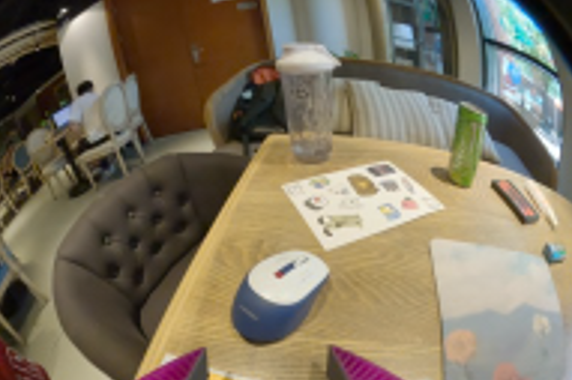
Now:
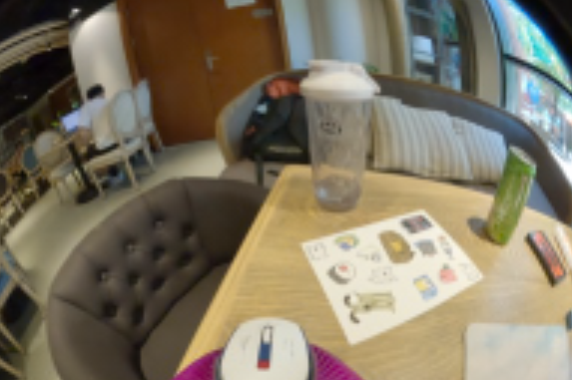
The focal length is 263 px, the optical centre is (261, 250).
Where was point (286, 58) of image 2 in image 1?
[270, 48]
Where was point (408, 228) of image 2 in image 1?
[373, 173]
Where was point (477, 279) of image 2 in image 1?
[438, 208]
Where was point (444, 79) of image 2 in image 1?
[425, 63]
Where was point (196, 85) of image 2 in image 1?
[182, 77]
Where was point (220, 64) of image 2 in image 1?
[205, 55]
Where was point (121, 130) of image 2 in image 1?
[112, 122]
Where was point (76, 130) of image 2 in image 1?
[67, 125]
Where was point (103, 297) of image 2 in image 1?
[106, 259]
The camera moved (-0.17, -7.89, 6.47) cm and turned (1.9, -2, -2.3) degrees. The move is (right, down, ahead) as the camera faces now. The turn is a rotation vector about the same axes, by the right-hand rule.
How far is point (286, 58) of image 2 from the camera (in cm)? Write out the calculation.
Match in image 1: (270, 48)
Lens distortion: too large to triangulate
Estimated depth ≈ 218.9 cm
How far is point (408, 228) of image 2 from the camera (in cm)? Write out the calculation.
Match in image 1: (373, 173)
Lens distortion: too large to triangulate
Estimated depth ≈ 33.6 cm
